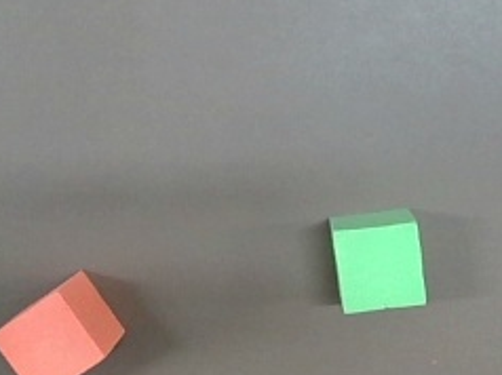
If the orange block at column 66, row 331 started tipping sideways toward the green cube at column 376, row 247, which side of the orange block at column 66, row 331, left or right as the camera sees it, would need a brace?
Answer:
right
Is the claim 'the orange block at column 66, row 331 is not on the right side of the photo' correct?
Answer:
yes
